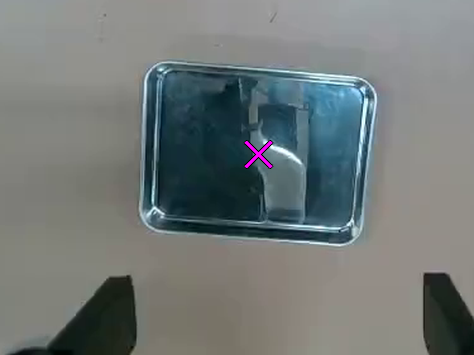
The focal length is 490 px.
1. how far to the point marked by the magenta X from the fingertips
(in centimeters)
42.7 cm.
